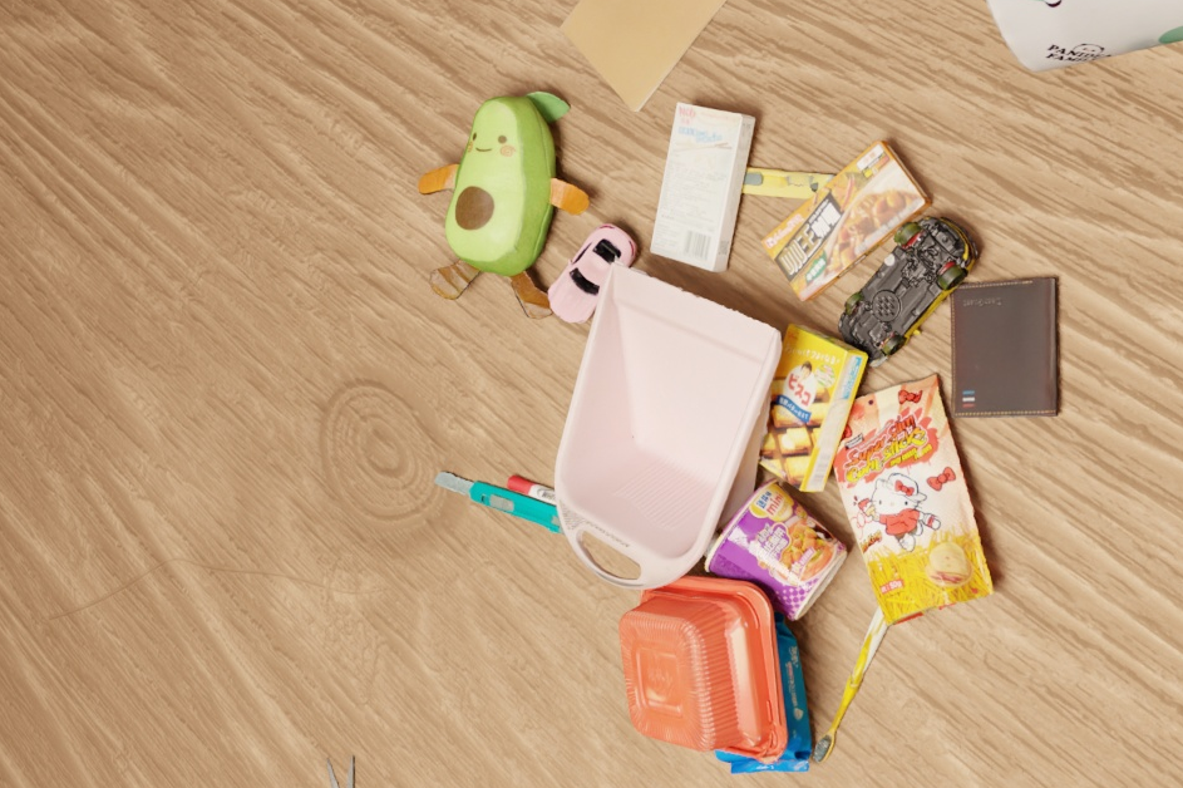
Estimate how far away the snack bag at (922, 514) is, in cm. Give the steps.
Opposite edges: (878, 393), (935, 609)
True size ≈ 20.3 cm
Apparent size = √((935 − 878)² + (609 − 393)²) = 223 px
Focal length ≈ 1150 px
Depth = focal length × true size / apparent size = 1150 × 20.3 / 223 = 104.7 cm
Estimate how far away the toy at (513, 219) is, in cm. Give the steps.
Opposite edges: (533, 91), (533, 318)
True size ≈ 24.8 cm
Apparent size = 318 − 91 = 227 px
Depth = focal length × true size / apparent size = 1150 × 24.8 / 227 = 125.6 cm
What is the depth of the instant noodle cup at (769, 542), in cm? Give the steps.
Opposite edges: (731, 520), (825, 590)
True size ≈ 10.9 cm
Apparent size = √((825 − 731)² + (590 − 520)²) = 117 px
Depth = focal length × true size / apparent size = 1150 × 10.9 / 117 = 107.1 cm
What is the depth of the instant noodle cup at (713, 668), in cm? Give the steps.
Opposite edges: (702, 576), (702, 752)
True size ≈ 16.1 cm
Apparent size = 752 − 576 = 176 px
Depth = focal length × true size / apparent size = 1150 × 16.1 / 176 = 105.2 cm
